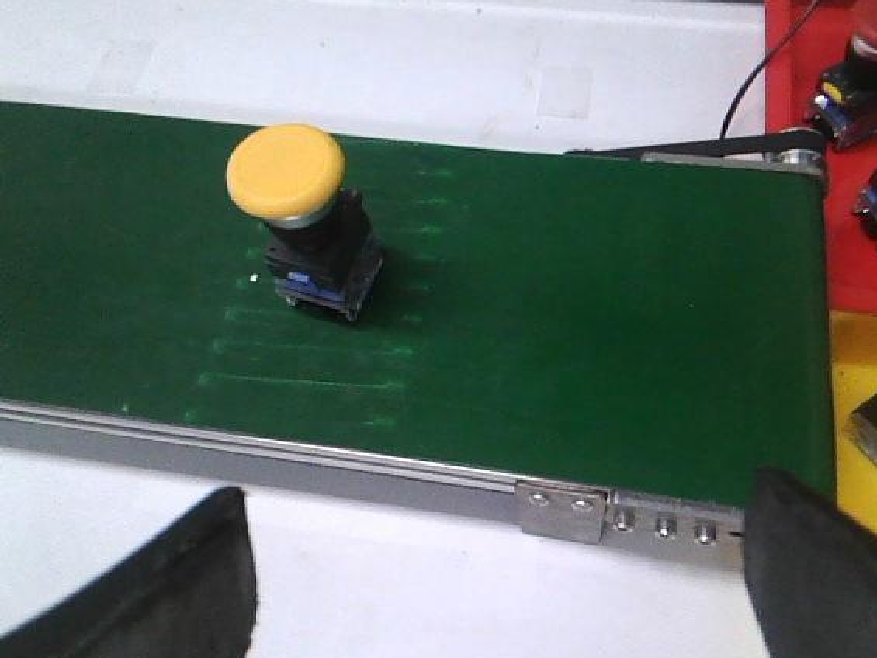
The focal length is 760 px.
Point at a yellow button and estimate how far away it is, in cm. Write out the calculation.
Location: (287, 166)
Opposite edges: (227, 172), (343, 172)
Apparent span = 343 − 227 = 116 px
Physical span ≈ 3.7 cm
Distance = focal length × physical span ÷ apparent span = 760 × 3.7 ÷ 116 = 24.2 cm
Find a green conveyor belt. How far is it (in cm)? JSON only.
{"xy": [578, 318], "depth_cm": 29.9}
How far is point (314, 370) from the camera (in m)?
0.295
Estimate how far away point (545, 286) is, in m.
0.306
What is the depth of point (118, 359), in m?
0.302
